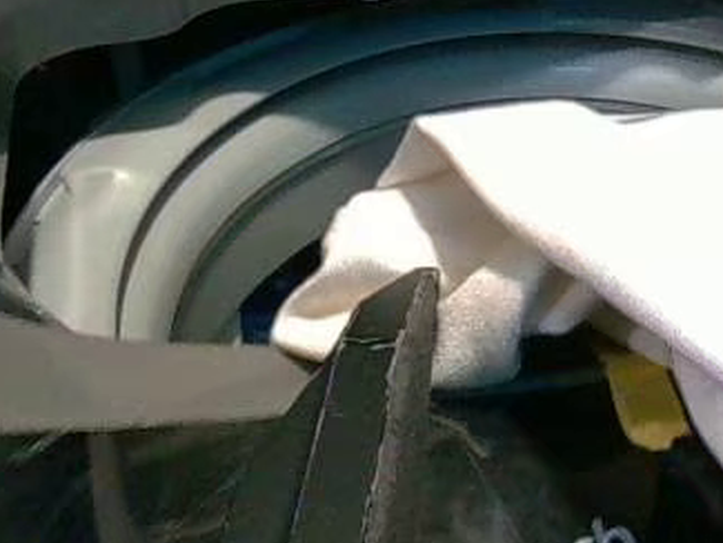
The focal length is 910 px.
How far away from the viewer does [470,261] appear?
0.12 m

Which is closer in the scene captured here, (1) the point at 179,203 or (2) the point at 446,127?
(2) the point at 446,127

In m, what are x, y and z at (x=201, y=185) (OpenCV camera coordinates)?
(-0.062, -0.034, 0.364)

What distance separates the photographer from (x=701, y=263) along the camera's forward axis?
3.44 inches

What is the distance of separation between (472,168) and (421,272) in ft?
0.05

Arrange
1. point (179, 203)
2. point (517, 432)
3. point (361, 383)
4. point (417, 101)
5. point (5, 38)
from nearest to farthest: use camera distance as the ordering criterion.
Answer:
point (361, 383), point (517, 432), point (5, 38), point (179, 203), point (417, 101)

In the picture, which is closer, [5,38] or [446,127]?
[446,127]

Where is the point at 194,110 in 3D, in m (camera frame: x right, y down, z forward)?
(-0.067, -0.066, 0.371)

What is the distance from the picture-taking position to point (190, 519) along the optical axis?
0.10m

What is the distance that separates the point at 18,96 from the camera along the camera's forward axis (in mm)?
308

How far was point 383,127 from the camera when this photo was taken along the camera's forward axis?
1.402 ft

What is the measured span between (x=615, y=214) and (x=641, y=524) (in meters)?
0.04

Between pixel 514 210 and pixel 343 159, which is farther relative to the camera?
pixel 343 159

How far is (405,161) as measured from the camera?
0.13m

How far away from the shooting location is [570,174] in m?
0.10

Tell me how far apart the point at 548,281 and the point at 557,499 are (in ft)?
0.09

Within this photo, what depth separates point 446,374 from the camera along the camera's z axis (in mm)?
119

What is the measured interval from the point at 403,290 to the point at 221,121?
0.28m

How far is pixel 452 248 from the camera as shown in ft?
0.41

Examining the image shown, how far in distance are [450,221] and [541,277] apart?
17 millimetres

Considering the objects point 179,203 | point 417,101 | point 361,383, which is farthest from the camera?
point 417,101

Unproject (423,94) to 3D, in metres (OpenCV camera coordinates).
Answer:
(0.030, -0.085, 0.430)

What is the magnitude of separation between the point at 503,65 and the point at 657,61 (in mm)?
83
